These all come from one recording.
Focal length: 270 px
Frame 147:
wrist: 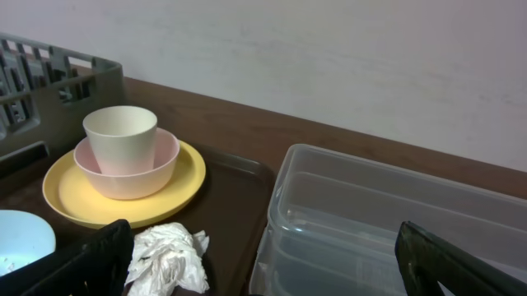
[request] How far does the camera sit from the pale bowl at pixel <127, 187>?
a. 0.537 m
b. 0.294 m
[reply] b.
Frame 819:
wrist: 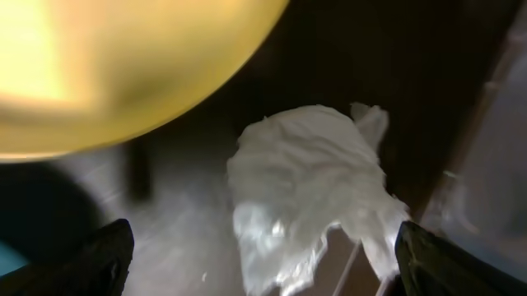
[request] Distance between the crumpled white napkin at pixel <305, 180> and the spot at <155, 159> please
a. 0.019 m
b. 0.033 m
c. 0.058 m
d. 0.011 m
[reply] c.
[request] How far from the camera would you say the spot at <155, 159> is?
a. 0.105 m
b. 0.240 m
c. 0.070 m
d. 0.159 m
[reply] a.
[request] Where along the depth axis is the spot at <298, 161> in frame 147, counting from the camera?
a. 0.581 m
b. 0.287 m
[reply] b.
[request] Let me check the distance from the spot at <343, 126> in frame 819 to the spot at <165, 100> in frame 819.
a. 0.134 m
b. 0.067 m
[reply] b.
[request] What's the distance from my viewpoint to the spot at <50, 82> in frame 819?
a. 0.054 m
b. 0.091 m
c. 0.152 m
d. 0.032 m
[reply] b.
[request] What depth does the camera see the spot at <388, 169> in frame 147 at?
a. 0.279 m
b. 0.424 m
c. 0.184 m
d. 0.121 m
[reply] a.
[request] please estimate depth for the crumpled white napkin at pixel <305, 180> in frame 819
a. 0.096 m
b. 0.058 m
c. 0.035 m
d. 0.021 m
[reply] a.
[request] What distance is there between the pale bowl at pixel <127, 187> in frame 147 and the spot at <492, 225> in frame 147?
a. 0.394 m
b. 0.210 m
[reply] a.
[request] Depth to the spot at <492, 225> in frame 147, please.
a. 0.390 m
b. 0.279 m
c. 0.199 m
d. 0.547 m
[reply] b.
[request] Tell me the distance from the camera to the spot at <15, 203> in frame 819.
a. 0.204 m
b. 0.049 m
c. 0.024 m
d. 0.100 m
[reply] d.
